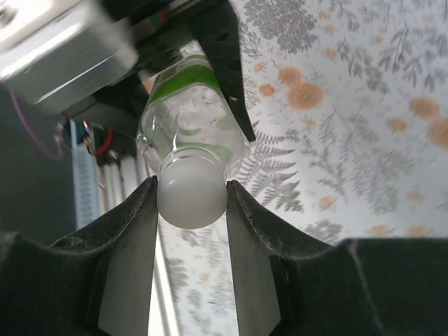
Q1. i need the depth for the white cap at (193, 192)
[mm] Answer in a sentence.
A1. Judging by eye, the white cap at (193, 192) is 133 mm from the camera.

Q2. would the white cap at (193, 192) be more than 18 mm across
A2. Yes.

